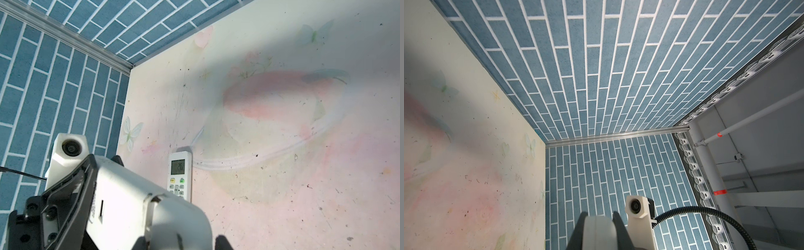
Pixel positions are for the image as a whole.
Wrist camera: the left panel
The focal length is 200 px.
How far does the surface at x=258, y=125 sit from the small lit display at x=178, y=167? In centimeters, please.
About 17 cm
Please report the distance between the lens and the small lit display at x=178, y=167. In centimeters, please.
About 39 cm
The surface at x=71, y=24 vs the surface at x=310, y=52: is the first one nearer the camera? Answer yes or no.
No
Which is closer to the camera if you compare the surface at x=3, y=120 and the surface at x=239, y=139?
The surface at x=239, y=139
